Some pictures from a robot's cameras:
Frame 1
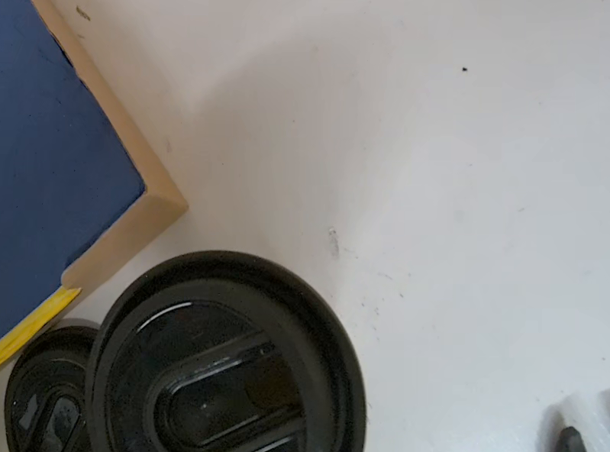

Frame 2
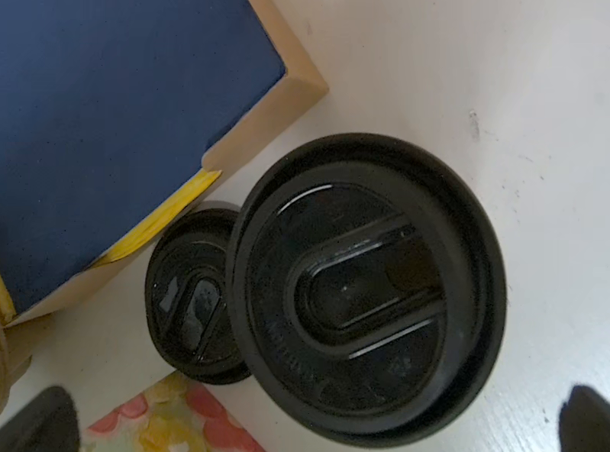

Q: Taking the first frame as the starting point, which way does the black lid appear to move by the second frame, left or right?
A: right
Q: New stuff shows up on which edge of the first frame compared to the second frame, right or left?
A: right
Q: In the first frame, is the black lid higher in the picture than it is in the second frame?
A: no
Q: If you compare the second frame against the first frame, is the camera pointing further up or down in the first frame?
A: up
